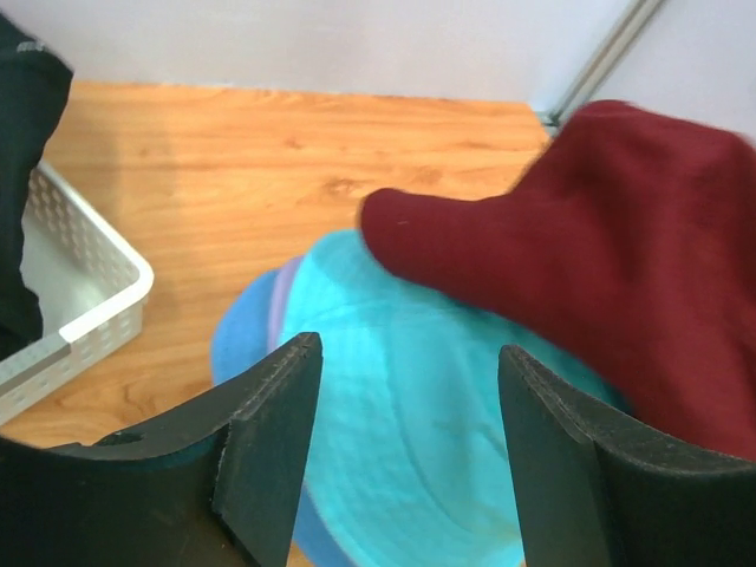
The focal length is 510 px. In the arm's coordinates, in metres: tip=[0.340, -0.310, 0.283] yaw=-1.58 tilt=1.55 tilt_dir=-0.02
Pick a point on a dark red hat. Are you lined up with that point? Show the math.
Dark red hat: pixel (655, 251)
Where the gripper would land if lowered straight down: (335, 453)
Error right in the picture ≈ 0.057 m
Error up in the picture ≈ 0.021 m
Picture right, in the arm's axes = (cos(yaw), sin(yaw)) = (cos(-1.58), sin(-1.58)) = (-0.009, -1.000)
Picture up, in the arm's axes = (-sin(yaw), cos(yaw)) = (1.000, -0.009)
Move = error right * picture right + error up * picture up = 0.057 * (-0.009, -1.000) + 0.021 * (1.000, -0.009) = (0.020, -0.057) m
New position = tip + move = (0.340, -0.310) + (0.020, -0.057) = (0.360, -0.367) m
Distance to move = sqrt(0.020^2 + (-0.057)^2) = 0.060 m
Lined up (within 0.02 m)? 0.060 >= 0.02, so no
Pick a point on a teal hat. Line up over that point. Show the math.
Teal hat: pixel (408, 473)
Where the gripper would land if lowered straight down: (335, 453)
Error right in the picture ≈ 0.032 m
Error up in the picture ≈ -0.005 m
Picture right, in the arm's axes = (cos(yaw), sin(yaw)) = (cos(-1.58), sin(-1.58)) = (-0.009, -1.000)
Picture up, in the arm's axes = (-sin(yaw), cos(yaw)) = (1.000, -0.009)
Move = error right * picture right + error up * picture up = 0.032 * (-0.009, -1.000) + (-0.005) * (1.000, -0.009) = (-0.005, -0.032) m
New position = tip + move = (0.340, -0.310) + (-0.005, -0.032) = (0.335, -0.342) m
Distance to move = sqrt((-0.005)^2 + (-0.032)^2) = 0.032 m
Lined up to begin with (within 0.02 m)? 0.032 >= 0.02, so no
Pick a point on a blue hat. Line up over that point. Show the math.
Blue hat: pixel (238, 349)
Where the gripper would land if lowered straight down: (335, 453)
Error right in the picture ≈ -0.049 m
Error up in the picture ≈ 0.047 m
Picture right, in the arm's axes = (cos(yaw), sin(yaw)) = (cos(-1.58), sin(-1.58)) = (-0.009, -1.000)
Picture up, in the arm's axes = (-sin(yaw), cos(yaw)) = (1.000, -0.009)
Move = error right * picture right + error up * picture up = -0.049 * (-0.009, -1.000) + 0.047 * (1.000, -0.009) = (0.047, 0.049) m
New position = tip + move = (0.340, -0.310) + (0.047, 0.049) = (0.387, -0.261) m
Distance to move = sqrt(0.047^2 + 0.049^2) = 0.068 m
Lined up to begin with (within 0.02 m)? 0.068 >= 0.02, so no
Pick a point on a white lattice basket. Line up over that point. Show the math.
White lattice basket: pixel (88, 274)
Where the gripper would land if lowered straight down: (335, 453)
Error right in the picture ≈ -0.174 m
Error up in the picture ≈ 0.163 m
Picture right, in the arm's axes = (cos(yaw), sin(yaw)) = (cos(-1.58), sin(-1.58)) = (-0.009, -1.000)
Picture up, in the arm's axes = (-sin(yaw), cos(yaw)) = (1.000, -0.009)
Move = error right * picture right + error up * picture up = -0.174 * (-0.009, -1.000) + 0.163 * (1.000, -0.009) = (0.165, 0.173) m
New position = tip + move = (0.340, -0.310) + (0.165, 0.173) = (0.505, -0.137) m
Distance to move = sqrt(0.165^2 + 0.173^2) = 0.239 m
Lined up to begin with (within 0.02 m)? 0.239 >= 0.02, so no
